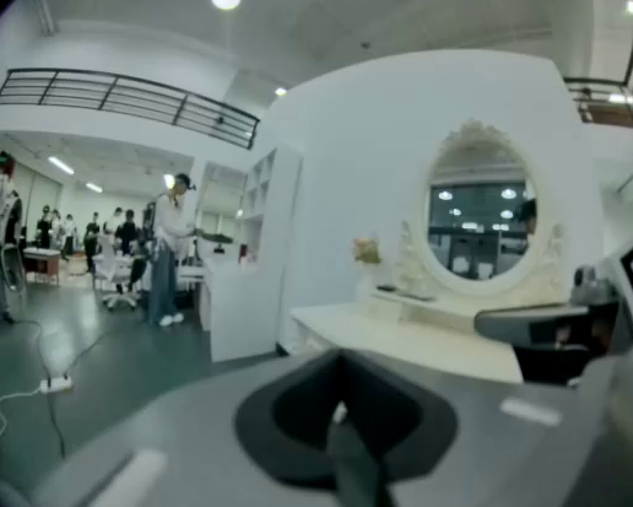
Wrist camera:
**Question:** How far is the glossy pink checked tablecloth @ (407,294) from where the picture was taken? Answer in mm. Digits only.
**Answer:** No glossy pink checked tablecloth in view.

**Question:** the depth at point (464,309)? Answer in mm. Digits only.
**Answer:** 471

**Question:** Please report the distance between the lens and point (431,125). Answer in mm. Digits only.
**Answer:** 706

